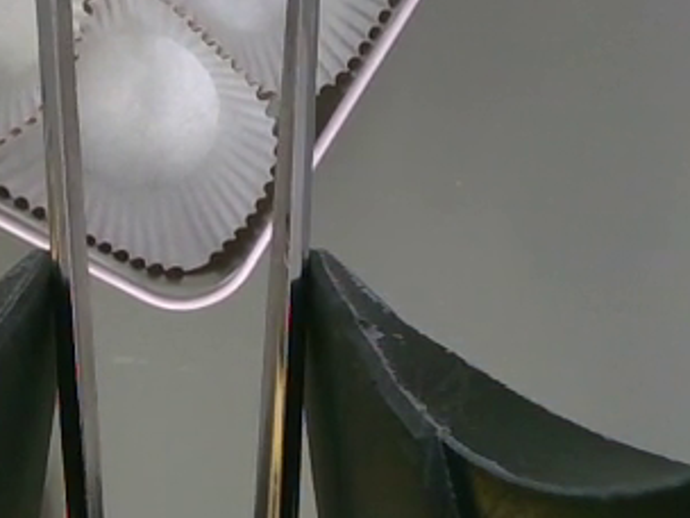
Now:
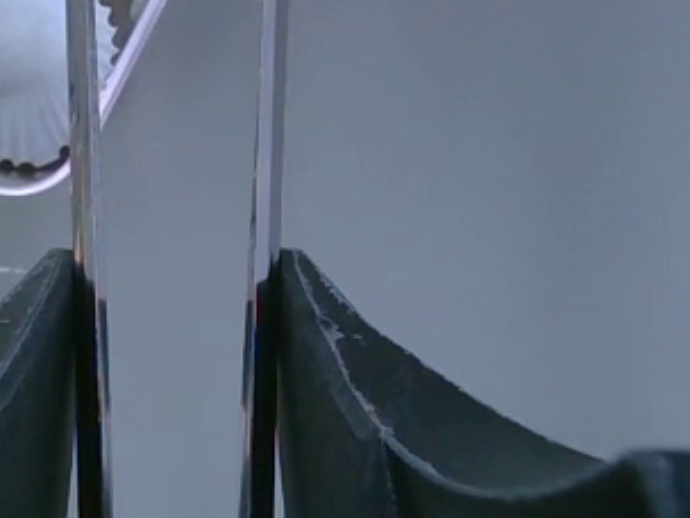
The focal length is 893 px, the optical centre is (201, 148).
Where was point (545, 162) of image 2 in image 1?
[673, 275]
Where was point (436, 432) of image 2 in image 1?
on the gripper
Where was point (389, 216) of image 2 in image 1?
[513, 321]
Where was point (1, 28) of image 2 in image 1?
[150, 124]
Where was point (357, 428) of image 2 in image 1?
on the gripper
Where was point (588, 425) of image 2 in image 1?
out of view
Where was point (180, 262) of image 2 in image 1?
hidden
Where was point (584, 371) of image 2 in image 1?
out of view
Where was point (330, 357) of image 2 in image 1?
on the gripper
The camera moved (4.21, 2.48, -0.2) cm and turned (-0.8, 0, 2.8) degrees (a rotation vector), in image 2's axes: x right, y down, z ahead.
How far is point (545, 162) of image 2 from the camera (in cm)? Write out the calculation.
In image 1: (673, 275)
Lens distortion: small
Without the rotation = (673, 275) rotated by (0.8, 0, -2.8) degrees = (678, 239)
Shift in x = 678 - 545 = 133 px
Pixels from centre = 678 - 201 = 477 px
Depth = (focal length * move right - pixels from centre * move ahead) / shift = (893 * 4.21 - 477 * (-0.2)) / 133 = (3759.53 - (-95.4)) / 133 = 3854.93 / 133 = 29.0 cm
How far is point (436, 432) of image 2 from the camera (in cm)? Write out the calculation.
In image 1: it moves with the camera, so can't triangulate
Depth by eye ~ 7.7 cm
